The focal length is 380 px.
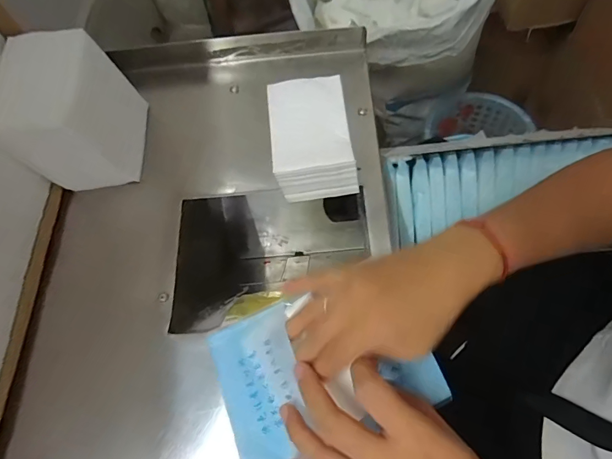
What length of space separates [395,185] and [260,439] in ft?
0.88

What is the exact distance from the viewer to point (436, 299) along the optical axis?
0.24m

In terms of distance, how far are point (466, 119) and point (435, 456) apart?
3.168 feet

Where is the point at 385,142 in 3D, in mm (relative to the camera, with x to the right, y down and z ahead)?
(212, -231, 991)

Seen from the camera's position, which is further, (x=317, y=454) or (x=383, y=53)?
(x=383, y=53)

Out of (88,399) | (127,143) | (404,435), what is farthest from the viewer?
(127,143)

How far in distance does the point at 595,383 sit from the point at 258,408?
11.20 inches

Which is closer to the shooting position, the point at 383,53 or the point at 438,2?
the point at 383,53

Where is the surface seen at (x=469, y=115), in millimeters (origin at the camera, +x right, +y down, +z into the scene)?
(437, -304, 982)

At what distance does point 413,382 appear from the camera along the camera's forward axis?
0.28 metres

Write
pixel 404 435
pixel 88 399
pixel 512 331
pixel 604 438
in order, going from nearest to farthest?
pixel 404 435, pixel 604 438, pixel 88 399, pixel 512 331

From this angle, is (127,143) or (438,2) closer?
(127,143)

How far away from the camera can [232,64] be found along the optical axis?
1.458 feet

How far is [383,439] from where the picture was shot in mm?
221

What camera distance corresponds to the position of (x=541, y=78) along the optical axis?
0.97m

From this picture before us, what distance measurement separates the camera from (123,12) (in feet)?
4.63

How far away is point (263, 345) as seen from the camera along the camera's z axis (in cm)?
29.4

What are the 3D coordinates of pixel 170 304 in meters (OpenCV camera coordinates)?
(-0.116, 0.064, 0.338)

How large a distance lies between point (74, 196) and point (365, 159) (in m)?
0.29

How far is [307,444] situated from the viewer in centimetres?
23.9

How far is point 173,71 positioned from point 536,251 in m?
0.42

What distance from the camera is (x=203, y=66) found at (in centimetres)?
44.9

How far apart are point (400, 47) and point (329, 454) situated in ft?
2.05
